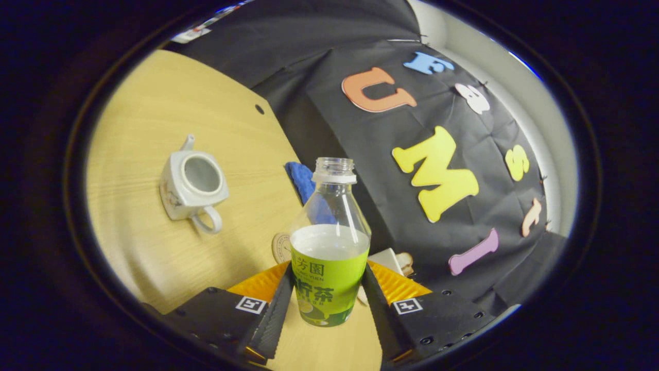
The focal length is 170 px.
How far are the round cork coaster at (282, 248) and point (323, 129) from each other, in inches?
22.3 in.
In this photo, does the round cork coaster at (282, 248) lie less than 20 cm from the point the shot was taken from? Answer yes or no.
No.
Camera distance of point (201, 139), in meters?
0.223 m.
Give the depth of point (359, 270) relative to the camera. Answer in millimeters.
104 mm.
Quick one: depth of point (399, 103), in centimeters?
62.5 cm.
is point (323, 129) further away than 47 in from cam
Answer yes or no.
No.
